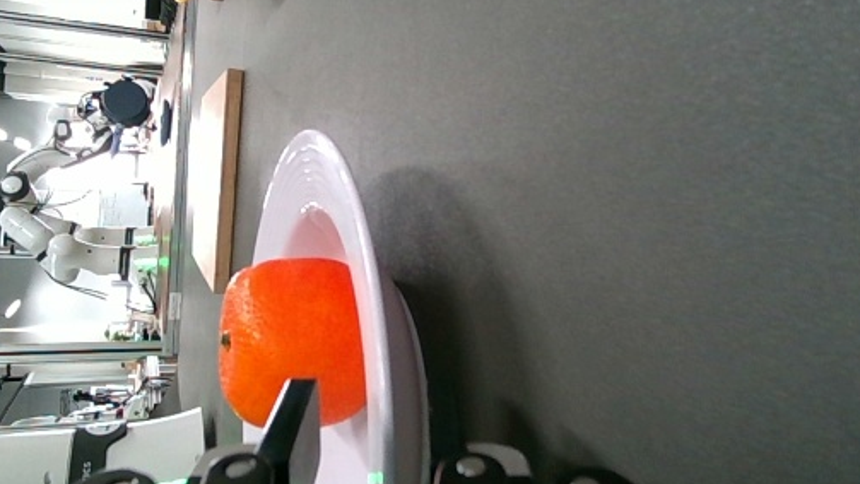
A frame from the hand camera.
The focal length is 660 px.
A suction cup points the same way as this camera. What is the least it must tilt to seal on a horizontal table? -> 66°.
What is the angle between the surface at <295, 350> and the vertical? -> 25°.
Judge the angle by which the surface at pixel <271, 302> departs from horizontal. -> 60°.
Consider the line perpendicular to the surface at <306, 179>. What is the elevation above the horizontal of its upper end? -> 70°.
